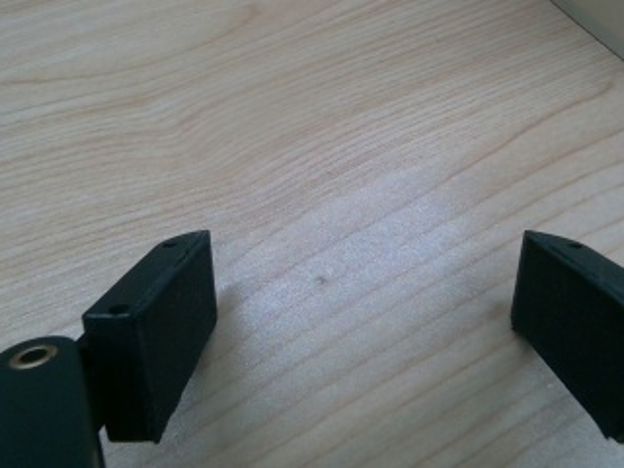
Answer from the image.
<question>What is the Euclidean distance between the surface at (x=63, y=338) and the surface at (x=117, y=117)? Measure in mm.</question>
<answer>130 mm</answer>
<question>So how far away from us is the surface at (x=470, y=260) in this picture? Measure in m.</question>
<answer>0.146 m</answer>
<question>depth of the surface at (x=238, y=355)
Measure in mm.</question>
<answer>134 mm</answer>
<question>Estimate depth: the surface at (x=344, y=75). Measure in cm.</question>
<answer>18.1 cm</answer>
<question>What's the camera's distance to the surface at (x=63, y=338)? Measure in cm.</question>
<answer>6.8 cm</answer>
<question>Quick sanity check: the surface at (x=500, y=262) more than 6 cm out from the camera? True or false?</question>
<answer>true</answer>
